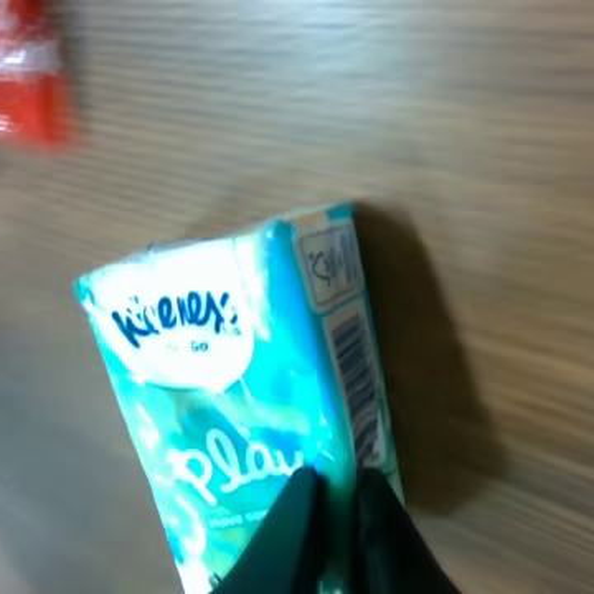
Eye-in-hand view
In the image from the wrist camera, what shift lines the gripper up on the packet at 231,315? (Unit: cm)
Slide 1.6 cm to the left and 3.4 cm up.

